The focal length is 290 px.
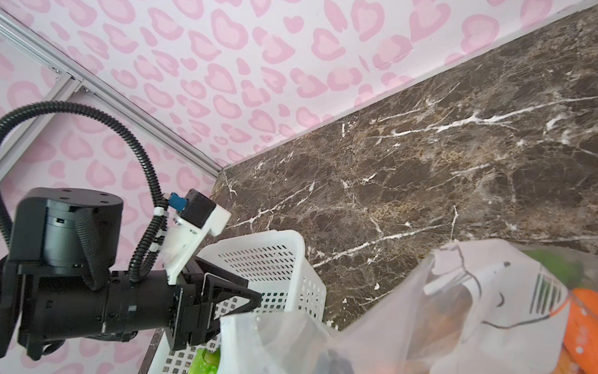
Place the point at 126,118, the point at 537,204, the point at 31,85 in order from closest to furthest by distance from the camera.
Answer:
the point at 537,204 → the point at 31,85 → the point at 126,118

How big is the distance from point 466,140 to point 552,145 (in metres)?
0.100

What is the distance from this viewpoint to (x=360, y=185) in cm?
49.0

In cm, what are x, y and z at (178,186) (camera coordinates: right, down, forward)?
(-34.8, 0.1, 91.3)

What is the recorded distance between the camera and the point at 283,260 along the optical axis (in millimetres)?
435

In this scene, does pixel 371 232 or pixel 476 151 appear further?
pixel 371 232

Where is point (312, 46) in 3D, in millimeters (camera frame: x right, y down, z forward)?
(29, -247, 571)

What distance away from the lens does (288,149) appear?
72.0cm

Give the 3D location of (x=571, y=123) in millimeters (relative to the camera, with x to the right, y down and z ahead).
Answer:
(309, -67, 304)

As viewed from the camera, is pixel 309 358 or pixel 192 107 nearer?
pixel 309 358

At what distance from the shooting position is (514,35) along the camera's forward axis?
1.396ft

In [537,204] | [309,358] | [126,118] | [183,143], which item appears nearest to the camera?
[309,358]

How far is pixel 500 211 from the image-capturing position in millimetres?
311

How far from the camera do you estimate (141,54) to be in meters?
0.706

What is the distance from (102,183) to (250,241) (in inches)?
21.04

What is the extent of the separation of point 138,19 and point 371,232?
0.598 metres

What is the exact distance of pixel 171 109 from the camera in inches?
32.49

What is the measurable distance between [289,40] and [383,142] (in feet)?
0.846

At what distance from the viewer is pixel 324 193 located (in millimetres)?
546

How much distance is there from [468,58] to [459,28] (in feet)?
0.154

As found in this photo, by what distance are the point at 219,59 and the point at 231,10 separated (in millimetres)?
114

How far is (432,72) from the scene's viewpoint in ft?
1.678

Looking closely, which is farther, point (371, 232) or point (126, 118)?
point (126, 118)
